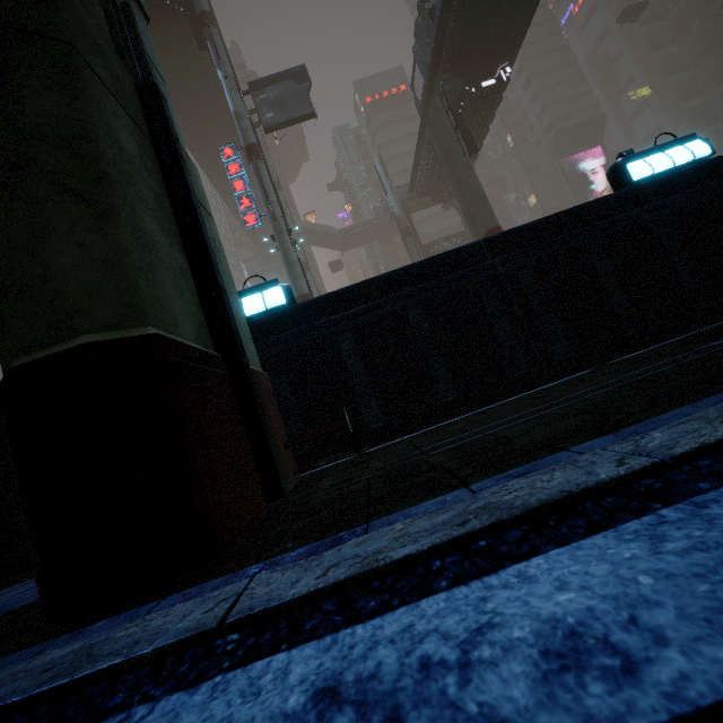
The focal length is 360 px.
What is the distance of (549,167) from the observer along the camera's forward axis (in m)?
63.0

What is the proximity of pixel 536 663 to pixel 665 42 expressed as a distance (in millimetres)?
111205

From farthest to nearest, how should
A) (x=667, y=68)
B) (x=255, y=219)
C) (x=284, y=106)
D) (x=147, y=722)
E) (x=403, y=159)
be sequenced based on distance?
(x=667, y=68)
(x=403, y=159)
(x=284, y=106)
(x=255, y=219)
(x=147, y=722)

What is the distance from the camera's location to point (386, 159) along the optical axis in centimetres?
6097

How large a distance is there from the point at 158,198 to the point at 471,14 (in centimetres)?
2326

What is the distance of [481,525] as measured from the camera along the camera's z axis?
0.96 metres

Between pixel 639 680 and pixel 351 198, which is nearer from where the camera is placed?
pixel 639 680

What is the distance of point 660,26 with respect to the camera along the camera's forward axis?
2810 inches

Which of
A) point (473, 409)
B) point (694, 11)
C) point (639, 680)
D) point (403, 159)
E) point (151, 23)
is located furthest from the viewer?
point (694, 11)

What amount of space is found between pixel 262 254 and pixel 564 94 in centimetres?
5642

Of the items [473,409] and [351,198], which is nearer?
[473,409]

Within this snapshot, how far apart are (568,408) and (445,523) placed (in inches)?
64.6

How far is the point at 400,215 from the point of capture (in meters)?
35.5

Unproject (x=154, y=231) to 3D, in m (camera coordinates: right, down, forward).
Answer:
(-1.29, -0.81, 2.25)

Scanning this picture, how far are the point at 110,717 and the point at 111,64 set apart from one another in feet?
11.6

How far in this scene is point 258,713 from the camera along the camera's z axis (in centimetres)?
60

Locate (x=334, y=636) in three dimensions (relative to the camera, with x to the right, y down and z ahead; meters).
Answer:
(-0.06, 0.60, 0.79)

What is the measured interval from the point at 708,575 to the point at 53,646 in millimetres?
1915

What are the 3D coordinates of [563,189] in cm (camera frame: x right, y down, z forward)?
(3436, -2935, 6159)

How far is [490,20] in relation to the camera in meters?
18.6

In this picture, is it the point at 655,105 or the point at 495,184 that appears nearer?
the point at 495,184

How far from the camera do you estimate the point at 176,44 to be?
25.5 m

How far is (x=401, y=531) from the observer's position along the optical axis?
3.68ft
